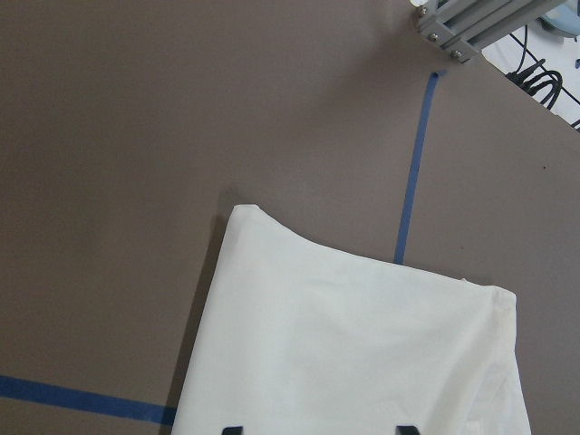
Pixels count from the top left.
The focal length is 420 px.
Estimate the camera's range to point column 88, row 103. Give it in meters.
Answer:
Around 0.261 meters
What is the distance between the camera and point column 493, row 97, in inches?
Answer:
Around 18.0 inches
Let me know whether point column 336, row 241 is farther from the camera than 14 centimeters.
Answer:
Yes
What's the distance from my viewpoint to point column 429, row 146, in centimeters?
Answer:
Around 39.9 centimeters
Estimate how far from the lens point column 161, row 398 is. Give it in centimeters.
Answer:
Around 25.6 centimeters
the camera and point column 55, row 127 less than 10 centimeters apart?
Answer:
No
